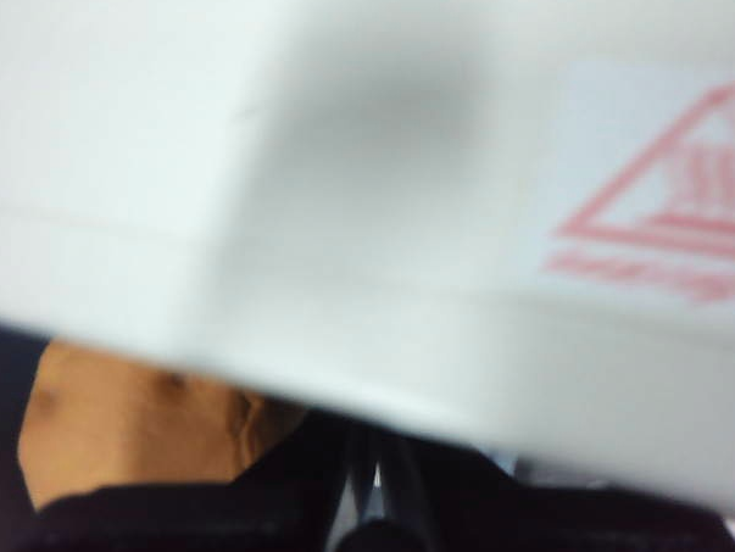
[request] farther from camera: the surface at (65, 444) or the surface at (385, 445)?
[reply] The surface at (65, 444).
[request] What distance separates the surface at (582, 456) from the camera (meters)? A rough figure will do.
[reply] Around 0.04 metres.
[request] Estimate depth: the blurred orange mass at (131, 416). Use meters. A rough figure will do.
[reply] Around 0.13 metres.
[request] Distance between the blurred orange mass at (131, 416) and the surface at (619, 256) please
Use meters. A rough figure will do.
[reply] Around 0.12 metres.
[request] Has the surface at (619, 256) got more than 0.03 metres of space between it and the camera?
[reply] Yes.
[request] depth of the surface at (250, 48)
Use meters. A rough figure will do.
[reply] Around 0.06 metres.
